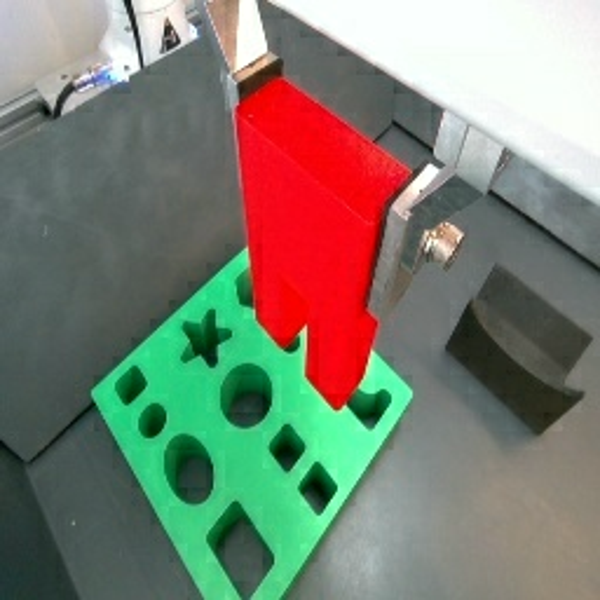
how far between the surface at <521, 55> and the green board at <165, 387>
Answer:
36.2 cm
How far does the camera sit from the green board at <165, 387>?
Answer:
36.8 cm
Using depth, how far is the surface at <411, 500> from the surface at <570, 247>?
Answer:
38.0 cm
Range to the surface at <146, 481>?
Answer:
32.8 cm
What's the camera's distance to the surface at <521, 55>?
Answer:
6.1 cm
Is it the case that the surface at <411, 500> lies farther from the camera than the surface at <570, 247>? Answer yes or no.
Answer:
No
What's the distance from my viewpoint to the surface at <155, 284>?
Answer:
44.3 cm
